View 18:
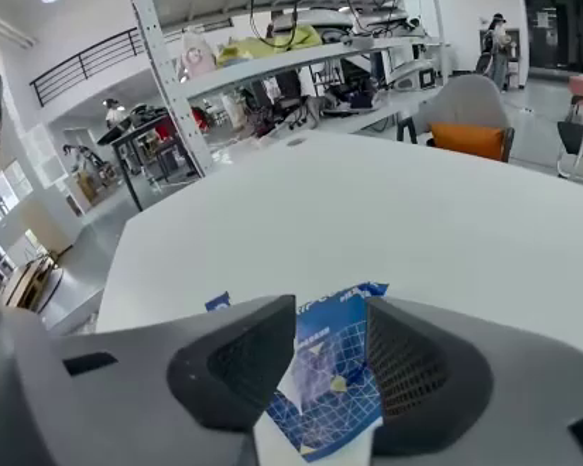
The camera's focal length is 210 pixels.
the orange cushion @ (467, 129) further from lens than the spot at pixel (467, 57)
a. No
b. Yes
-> a.
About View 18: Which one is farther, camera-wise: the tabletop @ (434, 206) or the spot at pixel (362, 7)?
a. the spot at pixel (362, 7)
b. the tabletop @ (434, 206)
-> a.
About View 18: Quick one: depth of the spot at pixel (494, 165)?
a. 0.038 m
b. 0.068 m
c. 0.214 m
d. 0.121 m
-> c.
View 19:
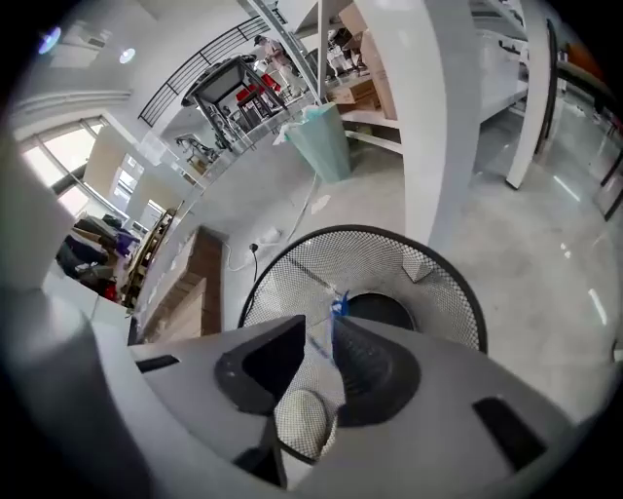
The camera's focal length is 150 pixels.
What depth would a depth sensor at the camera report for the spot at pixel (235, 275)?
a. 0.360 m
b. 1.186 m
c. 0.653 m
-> c.
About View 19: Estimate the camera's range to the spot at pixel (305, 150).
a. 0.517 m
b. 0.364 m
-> a.
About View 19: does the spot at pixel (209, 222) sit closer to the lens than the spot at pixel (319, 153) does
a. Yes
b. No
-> b.
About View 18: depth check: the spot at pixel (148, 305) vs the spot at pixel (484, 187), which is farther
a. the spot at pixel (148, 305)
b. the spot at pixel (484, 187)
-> a.
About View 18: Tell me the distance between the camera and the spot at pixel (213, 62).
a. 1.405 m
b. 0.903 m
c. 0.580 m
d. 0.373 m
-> c.
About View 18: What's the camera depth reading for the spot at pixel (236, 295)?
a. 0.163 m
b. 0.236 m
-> b.
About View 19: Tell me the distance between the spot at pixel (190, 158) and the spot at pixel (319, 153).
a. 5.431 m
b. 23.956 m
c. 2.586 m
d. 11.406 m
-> a.
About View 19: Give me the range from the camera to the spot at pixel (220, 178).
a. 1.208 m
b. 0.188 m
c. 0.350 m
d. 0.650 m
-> d.
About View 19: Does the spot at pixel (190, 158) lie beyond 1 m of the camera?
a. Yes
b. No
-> a.
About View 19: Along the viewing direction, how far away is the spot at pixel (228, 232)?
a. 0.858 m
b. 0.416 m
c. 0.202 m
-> a.
